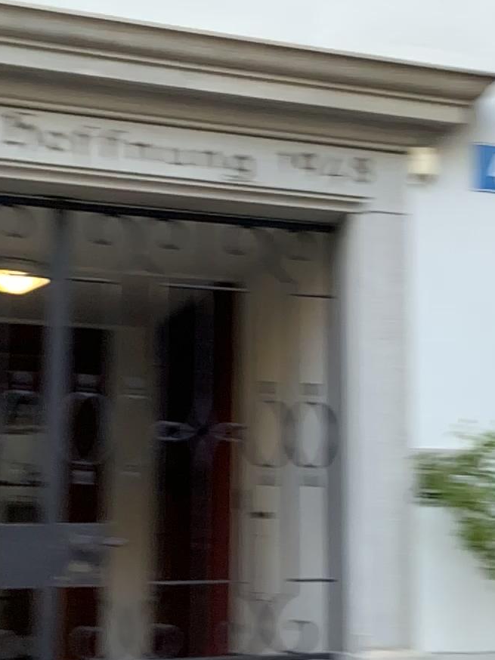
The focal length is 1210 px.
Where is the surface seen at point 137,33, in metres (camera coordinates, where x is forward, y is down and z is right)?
(3.37, -0.82, -0.30)

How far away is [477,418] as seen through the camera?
359 centimetres

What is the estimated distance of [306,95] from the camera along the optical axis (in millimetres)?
3507

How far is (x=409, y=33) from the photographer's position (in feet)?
12.3

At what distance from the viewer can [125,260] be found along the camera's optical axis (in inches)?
175

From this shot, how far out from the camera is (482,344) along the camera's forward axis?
3645mm

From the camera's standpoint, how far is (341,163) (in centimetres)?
360

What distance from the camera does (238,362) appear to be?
4983 millimetres

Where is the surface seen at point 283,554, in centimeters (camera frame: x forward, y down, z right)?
(479, 89, 15)

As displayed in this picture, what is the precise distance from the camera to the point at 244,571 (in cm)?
487

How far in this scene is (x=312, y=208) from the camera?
3595 millimetres
